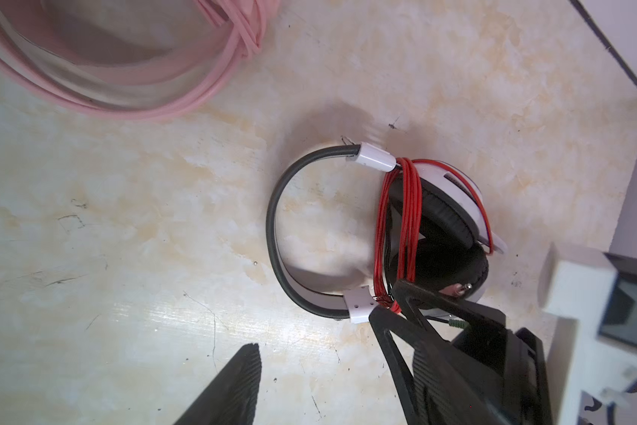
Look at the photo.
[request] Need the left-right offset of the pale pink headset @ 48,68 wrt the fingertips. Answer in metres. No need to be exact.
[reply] 0.20 m left
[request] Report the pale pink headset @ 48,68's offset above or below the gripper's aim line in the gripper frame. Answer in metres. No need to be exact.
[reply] 0.09 m up
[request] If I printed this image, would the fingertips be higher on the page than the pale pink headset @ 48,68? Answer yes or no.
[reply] No
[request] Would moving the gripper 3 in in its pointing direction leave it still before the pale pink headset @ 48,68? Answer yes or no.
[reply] Yes
